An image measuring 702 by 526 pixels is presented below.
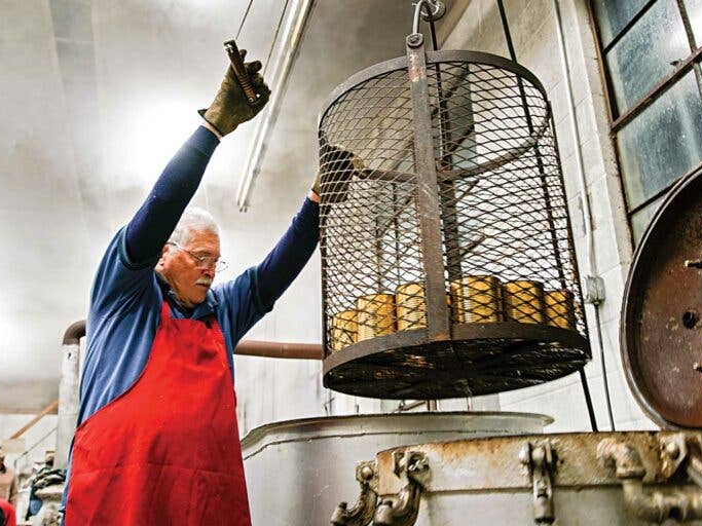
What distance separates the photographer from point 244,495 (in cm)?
166

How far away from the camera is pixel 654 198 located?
223 cm

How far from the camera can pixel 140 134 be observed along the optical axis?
467 centimetres

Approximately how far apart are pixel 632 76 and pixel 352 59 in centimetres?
198

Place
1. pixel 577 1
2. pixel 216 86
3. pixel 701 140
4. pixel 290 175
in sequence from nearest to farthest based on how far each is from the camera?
1. pixel 701 140
2. pixel 577 1
3. pixel 216 86
4. pixel 290 175

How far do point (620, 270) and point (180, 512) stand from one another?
5.30ft

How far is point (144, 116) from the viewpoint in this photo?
4.50 m

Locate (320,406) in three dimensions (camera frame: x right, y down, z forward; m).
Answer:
(-0.26, 1.22, 5.50)

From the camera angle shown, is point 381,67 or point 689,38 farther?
point 689,38

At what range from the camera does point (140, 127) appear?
4601 millimetres

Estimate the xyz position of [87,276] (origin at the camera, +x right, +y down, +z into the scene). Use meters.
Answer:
(-2.94, 0.16, 7.37)

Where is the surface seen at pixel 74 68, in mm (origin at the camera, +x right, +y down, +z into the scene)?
(-1734, -1225, 4142)

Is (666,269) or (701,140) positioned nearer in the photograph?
(666,269)

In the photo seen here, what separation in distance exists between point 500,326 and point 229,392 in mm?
852

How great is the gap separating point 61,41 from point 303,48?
144cm

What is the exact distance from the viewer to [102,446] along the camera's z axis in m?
1.53

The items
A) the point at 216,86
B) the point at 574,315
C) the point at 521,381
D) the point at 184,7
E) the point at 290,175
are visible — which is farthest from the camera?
the point at 290,175

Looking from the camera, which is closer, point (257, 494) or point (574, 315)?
point (574, 315)

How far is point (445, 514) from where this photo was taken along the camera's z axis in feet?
3.43

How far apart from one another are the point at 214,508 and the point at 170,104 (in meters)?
3.42

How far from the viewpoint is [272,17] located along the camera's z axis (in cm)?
368

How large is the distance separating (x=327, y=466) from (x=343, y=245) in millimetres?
731

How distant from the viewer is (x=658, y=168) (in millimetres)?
2245
